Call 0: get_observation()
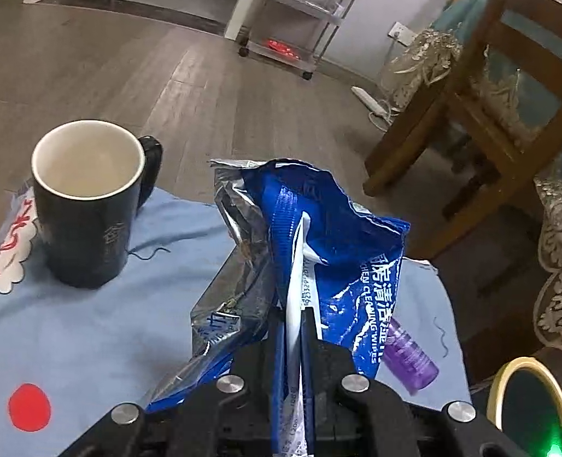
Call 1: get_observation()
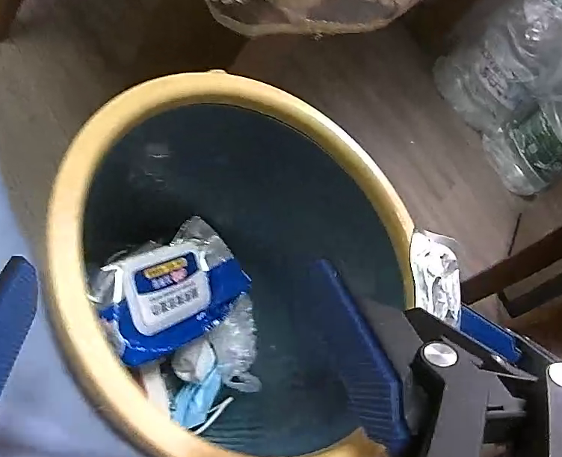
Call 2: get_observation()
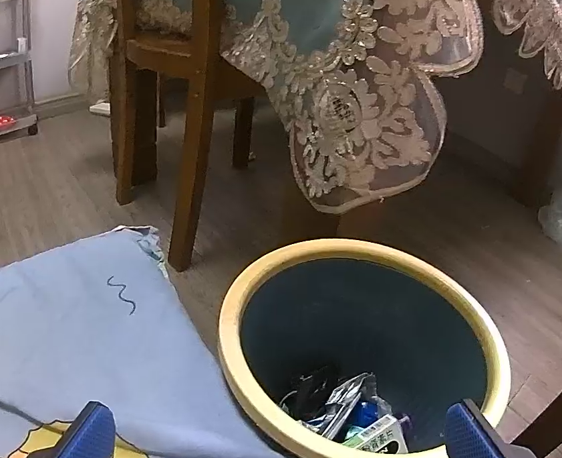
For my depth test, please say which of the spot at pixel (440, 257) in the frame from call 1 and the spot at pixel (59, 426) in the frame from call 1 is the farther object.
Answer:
Farther: the spot at pixel (440, 257) in the frame from call 1
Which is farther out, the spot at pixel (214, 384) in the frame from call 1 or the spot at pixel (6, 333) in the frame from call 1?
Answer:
The farther one is the spot at pixel (214, 384) in the frame from call 1.
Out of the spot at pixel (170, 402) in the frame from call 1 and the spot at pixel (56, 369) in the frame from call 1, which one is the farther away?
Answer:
Farther: the spot at pixel (170, 402) in the frame from call 1
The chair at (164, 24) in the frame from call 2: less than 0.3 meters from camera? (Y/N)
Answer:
N
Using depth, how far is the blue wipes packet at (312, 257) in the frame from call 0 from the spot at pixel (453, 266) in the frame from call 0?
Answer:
roughly 0.957 meters
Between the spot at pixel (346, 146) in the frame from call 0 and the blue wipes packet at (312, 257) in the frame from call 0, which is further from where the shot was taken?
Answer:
The spot at pixel (346, 146) in the frame from call 0 is the more distant one.
